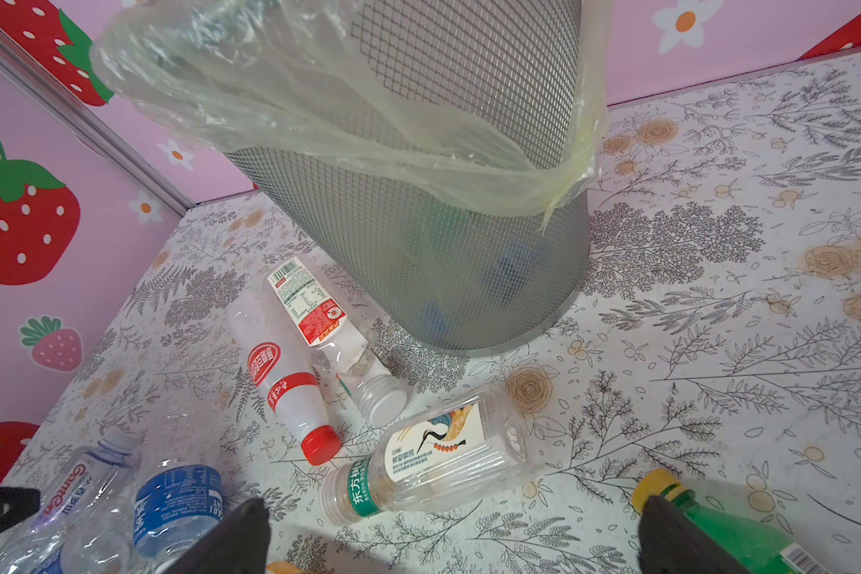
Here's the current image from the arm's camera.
(1) If this photo were rotated 180 degrees, would the green bottle @ x=770, y=566 end up left of centre? Format: JSON
Solution: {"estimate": "yes"}
(2) Suppose a cable pulls the green bottle @ x=770, y=566 and the crane-labelled bottle @ x=434, y=449 toward the lens at the same speed. Does the green bottle @ x=770, y=566 arrive first? Format: JSON
Solution: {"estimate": "yes"}
(3) What sign is the green bottle @ x=770, y=566's horizontal offset from centre if leftward counts as positive, negative or positive? Format: JSON
Solution: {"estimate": "negative"}
(4) Starting at the camera, which would the arm touch after the longer straight move, the green bottle @ x=770, y=566 or the crane-labelled bottle @ x=434, y=449? Format: JSON
Solution: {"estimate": "the crane-labelled bottle"}
